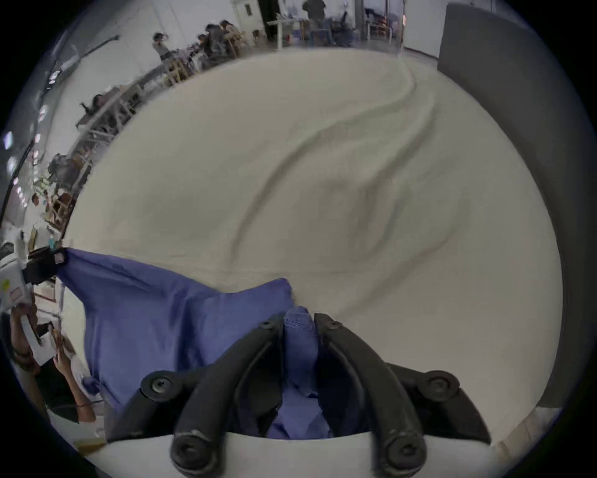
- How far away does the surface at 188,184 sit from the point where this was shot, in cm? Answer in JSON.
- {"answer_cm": 23.5}
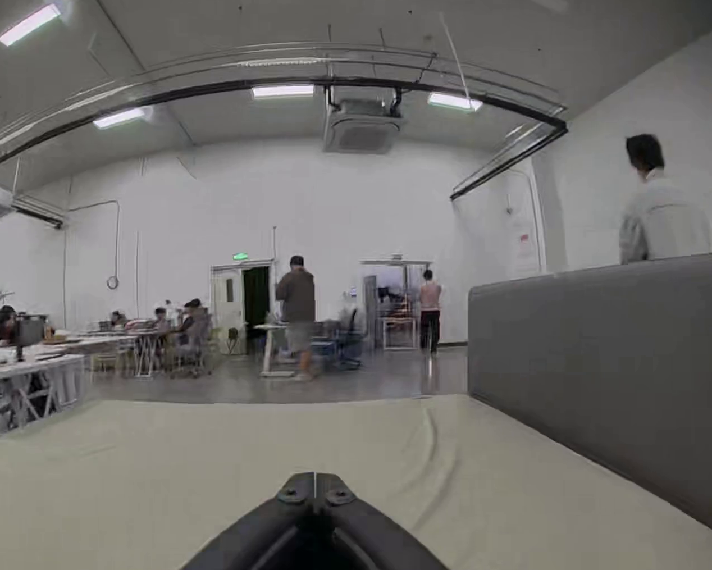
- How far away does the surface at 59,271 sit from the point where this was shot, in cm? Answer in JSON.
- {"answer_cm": 603.7}
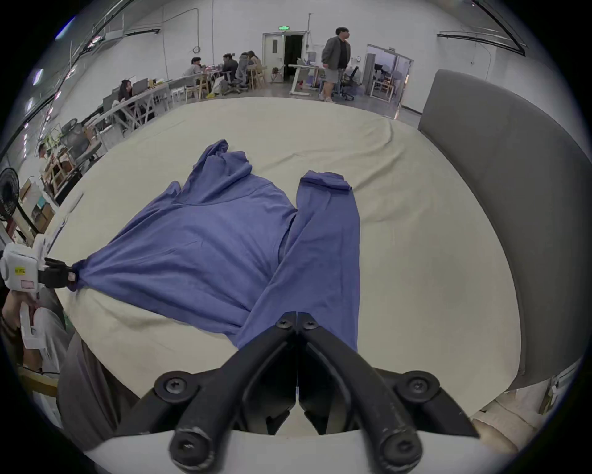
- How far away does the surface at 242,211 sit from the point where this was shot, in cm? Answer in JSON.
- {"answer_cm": 30.5}
